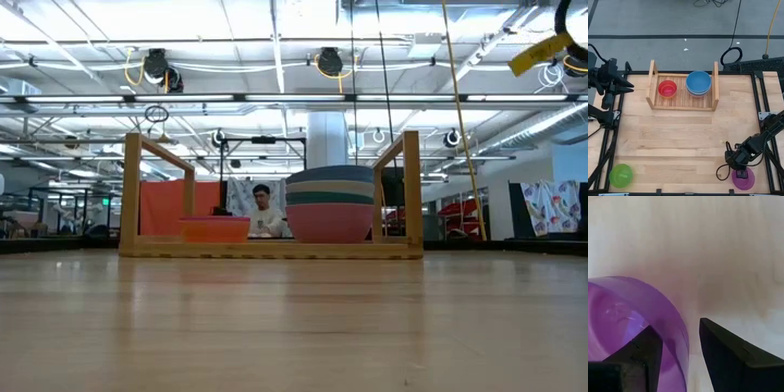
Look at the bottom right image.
How big is the sideways gap from the hand to the purple bowl at (x=597, y=321), and which way?
71 mm to the left
How much farther forward along the gripper's pointing direction is the purple bowl at (x=597, y=321) than the fingertips?
45 mm
